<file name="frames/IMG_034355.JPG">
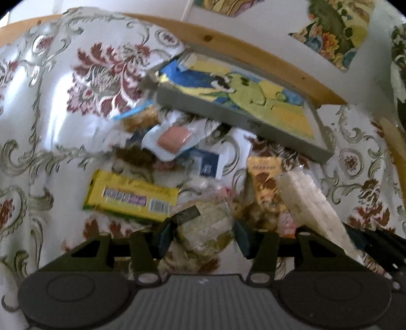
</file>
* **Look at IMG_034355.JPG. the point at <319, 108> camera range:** 0.44 meters
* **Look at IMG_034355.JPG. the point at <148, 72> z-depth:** 0.31 meters
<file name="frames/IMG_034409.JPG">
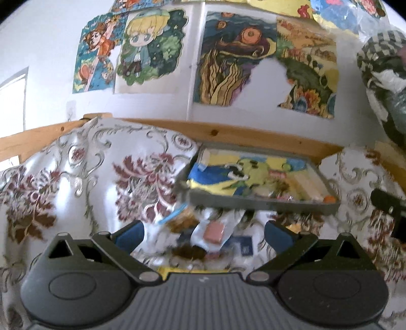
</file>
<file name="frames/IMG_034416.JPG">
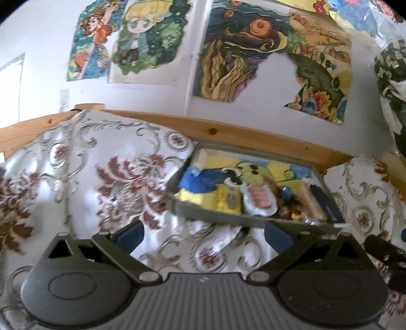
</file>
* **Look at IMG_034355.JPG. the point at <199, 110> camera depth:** 0.31 meters
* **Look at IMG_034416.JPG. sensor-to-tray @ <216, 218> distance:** 0.34 meters
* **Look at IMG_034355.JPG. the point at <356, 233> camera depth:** 0.12 meters
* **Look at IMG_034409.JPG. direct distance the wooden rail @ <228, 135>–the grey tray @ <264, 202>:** 0.28 meters
